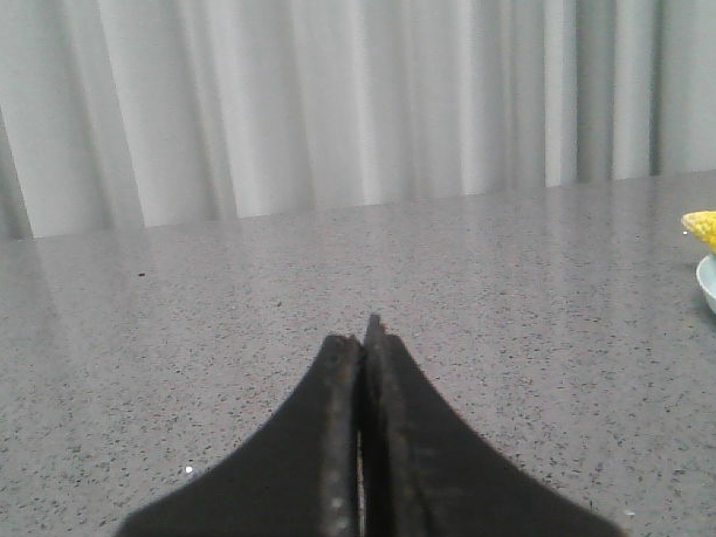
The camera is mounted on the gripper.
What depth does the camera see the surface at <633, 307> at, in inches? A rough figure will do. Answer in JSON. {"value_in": 15}
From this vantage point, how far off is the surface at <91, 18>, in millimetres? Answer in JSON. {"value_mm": 693}
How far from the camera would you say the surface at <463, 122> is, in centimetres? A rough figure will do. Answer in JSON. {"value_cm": 72}
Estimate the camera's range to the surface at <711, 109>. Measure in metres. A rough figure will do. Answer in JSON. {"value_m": 0.71}
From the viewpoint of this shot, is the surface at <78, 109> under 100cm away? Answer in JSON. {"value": true}
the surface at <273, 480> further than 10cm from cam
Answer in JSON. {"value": false}
